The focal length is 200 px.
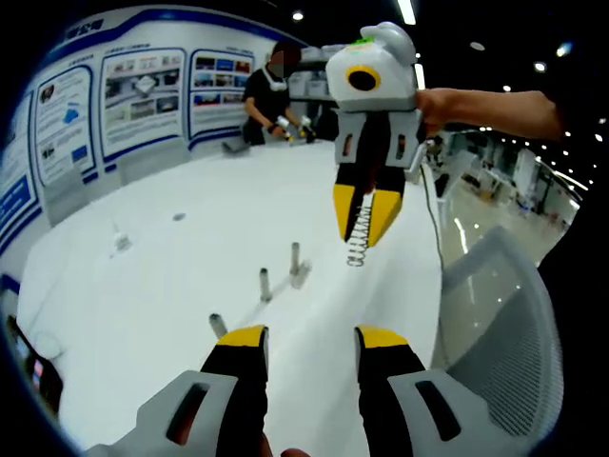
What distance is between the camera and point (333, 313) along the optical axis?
0.26 m

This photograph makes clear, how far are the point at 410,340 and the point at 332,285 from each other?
0.15m

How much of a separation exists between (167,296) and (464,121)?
48.6 cm

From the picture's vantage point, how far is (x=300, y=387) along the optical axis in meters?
0.17

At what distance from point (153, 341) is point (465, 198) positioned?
474.9 cm

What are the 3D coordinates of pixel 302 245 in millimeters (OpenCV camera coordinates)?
(-11, 23, 392)

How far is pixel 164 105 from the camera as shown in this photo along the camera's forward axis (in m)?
1.32

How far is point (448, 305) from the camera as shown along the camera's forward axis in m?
0.30

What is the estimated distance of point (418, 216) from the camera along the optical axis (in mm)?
551

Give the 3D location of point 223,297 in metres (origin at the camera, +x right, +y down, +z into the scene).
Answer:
(-0.124, 0.094, 0.268)

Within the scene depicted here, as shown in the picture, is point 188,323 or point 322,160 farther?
point 322,160

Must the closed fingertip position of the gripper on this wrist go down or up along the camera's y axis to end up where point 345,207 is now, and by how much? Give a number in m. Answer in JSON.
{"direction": "up", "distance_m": 0.080}

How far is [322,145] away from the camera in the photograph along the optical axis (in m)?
1.49

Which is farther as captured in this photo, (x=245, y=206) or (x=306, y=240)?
(x=245, y=206)

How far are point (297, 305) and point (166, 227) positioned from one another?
1.208 ft

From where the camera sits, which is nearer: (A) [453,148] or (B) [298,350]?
(B) [298,350]

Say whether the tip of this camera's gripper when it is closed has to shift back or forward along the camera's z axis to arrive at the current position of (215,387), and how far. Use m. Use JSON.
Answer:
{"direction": "back", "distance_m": 0.066}

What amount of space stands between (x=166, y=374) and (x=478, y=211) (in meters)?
4.24

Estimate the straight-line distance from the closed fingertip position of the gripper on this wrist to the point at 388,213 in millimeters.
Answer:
98

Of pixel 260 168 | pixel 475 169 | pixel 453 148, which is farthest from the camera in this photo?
pixel 453 148

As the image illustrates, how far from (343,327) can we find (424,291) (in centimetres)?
16.9

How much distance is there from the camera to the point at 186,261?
31.9cm

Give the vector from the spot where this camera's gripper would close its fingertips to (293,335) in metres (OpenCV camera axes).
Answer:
(-0.021, 0.070, 0.116)

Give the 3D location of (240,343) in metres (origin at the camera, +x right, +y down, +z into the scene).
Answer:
(-0.032, 0.052, 0.081)

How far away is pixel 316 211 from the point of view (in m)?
0.51

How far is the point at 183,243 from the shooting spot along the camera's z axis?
1.180 feet

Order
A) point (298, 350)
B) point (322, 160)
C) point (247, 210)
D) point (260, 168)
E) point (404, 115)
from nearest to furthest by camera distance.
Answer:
point (404, 115) → point (298, 350) → point (247, 210) → point (260, 168) → point (322, 160)
